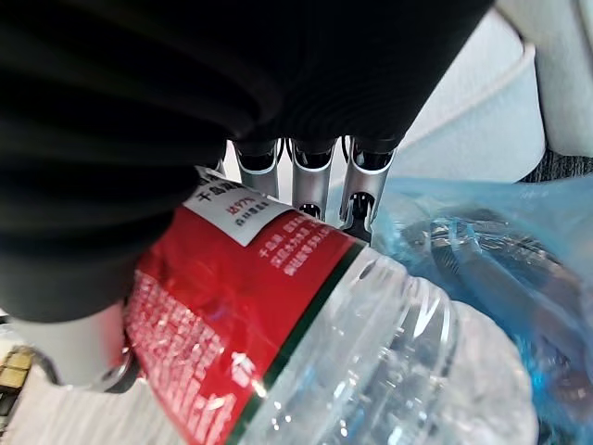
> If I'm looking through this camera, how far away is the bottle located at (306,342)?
Maybe 0.070 metres.
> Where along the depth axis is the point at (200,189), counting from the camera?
Depth: 0.089 metres.
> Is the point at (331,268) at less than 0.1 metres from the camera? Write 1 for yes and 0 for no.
1
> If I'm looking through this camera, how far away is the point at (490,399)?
It's about 0.070 metres away.
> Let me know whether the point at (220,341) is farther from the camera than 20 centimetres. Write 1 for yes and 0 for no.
0
